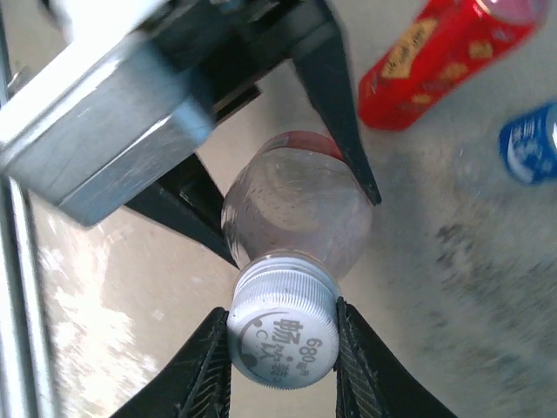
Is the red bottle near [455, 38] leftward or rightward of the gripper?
Right
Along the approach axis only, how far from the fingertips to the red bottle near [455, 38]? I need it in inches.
Approx. 6.8 in
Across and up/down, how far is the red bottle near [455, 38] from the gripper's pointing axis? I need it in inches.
4.3 in to the right and 2.7 in up
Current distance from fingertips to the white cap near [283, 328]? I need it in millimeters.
Approx. 14 mm
